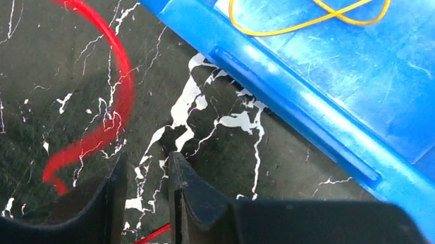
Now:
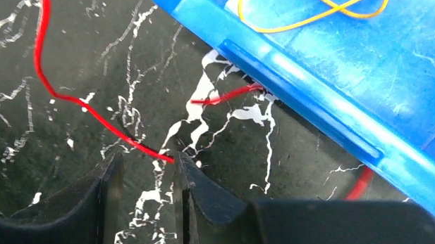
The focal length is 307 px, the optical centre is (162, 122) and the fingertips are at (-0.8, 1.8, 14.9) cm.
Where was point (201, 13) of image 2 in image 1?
[190, 15]
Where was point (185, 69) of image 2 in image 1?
[170, 71]
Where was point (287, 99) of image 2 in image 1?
[276, 108]
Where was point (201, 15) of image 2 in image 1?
[190, 18]
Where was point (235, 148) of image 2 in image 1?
[221, 156]
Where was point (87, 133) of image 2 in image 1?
[64, 136]
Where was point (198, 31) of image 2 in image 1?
[186, 35]
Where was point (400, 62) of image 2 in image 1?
[395, 73]
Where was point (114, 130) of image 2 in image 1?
[94, 134]
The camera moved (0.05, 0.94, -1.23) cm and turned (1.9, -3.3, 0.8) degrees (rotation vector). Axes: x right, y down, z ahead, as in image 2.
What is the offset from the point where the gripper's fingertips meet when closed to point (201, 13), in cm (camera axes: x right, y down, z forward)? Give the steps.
In image 1: (190, 15)
Lens distortion: small, but there's too little parallax to triangulate reliably
Estimated depth ≈ 13.0 cm
Right of the camera = (x − centre x) × depth ÷ focal length = (201 − 162) × 13.0 ÷ 307 = 1.7 cm
Down from the camera = (y − centre y) × depth ÷ focal length = (13 − 122) × 13.0 ÷ 307 = -4.6 cm
From the fingertips = (right, down, depth) − fingertips = (1.7, -4.6, 13.0) − (-0.8, 1.8, 14.9) = (2.5, -6.4, -1.9) cm
Between the fingers? no
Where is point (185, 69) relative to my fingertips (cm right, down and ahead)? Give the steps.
In image 1: (170, 71)
Lens distortion: small
Without the rotation = (170, 71) rotated by (-1.9, 3.3, -0.8) degrees = (187, 81)
Shift in y = 81 − 69 = 12 px
Pixels from centre = 81 − 122 = -41 px
Depth = (focal length × move down − pixels from centre × move ahead) ÷ shift = (307 × 0.94 − (-41) × (-1.23)) ÷ 12 = (288.58 − 50.43) ÷ 12 = 238.15 ÷ 12 = 19.8 cm
Right of the camera = (x − centre x) × depth ÷ focal length = (185 − 162) × 19.8 ÷ 307 = 1.5 cm
Down from the camera = (y − centre y) × depth ÷ focal length = (69 − 122) × 19.8 ÷ 307 = -3.4 cm
From the fingertips = (right, down, depth) − fingertips = (1.5, -3.4, 19.8) − (-0.8, 1.8, 14.9) = (2.3, -5.2, 4.9) cm
Between the fingers? no
